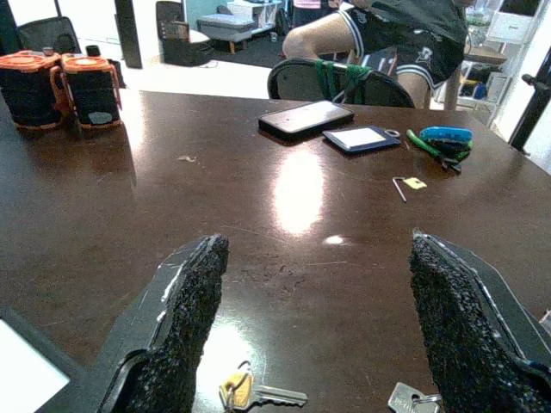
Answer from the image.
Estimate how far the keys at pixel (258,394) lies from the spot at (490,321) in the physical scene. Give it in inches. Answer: 7 in
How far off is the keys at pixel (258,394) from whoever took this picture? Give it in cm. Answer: 21 cm
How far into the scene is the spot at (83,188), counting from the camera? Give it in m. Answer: 0.39 m
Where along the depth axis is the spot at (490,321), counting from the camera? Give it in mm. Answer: 71 mm
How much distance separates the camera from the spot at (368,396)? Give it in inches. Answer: 8 in
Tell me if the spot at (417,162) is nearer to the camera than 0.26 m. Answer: No
